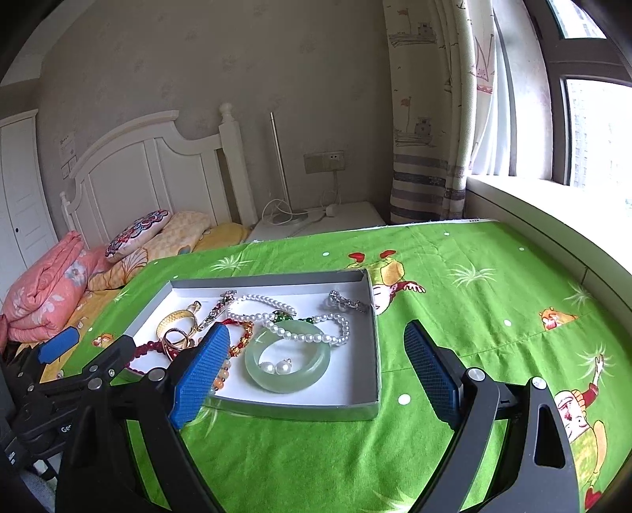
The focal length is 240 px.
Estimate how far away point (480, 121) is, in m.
0.41
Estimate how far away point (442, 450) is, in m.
0.12
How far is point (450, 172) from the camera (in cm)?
51.2
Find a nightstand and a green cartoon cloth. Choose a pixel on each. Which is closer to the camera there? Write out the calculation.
Nightstand: pixel (352, 216), depth ≈ 93.2 cm
Green cartoon cloth: pixel (490, 296), depth ≈ 23.8 cm
Compare the depths: 23.8 < 93.2
Answer: green cartoon cloth
